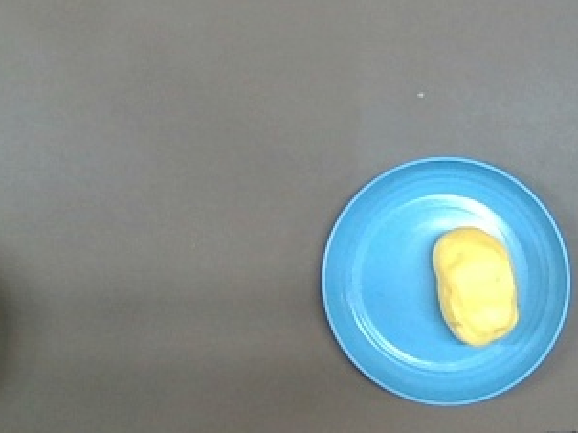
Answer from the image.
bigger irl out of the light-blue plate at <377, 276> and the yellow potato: the light-blue plate
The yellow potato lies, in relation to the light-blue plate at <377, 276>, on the right side of it in the image.
